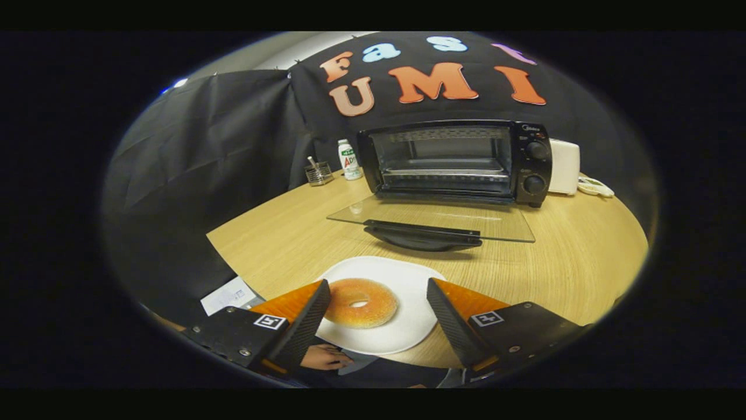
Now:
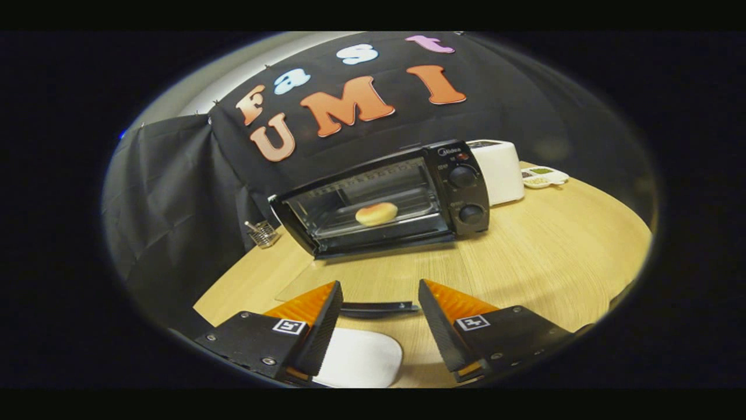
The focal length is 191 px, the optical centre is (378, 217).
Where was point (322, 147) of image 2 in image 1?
[399, 111]
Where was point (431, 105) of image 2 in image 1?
[512, 100]
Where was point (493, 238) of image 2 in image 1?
[543, 215]
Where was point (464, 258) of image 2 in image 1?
[517, 221]
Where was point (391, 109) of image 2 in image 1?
[475, 95]
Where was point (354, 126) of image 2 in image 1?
[435, 101]
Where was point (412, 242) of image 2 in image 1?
[476, 197]
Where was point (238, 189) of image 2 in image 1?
[302, 135]
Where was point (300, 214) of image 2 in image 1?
[379, 150]
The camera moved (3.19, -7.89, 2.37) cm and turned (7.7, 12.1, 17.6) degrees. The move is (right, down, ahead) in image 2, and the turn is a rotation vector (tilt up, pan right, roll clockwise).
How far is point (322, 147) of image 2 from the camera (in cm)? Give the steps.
Same point in image 1: (399, 111)
Lens distortion: too large to triangulate
Estimated depth ≈ 84.2 cm
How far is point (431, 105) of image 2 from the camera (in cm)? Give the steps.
Same point in image 1: (512, 100)
Lens distortion: too large to triangulate
Estimated depth ≈ 63.9 cm
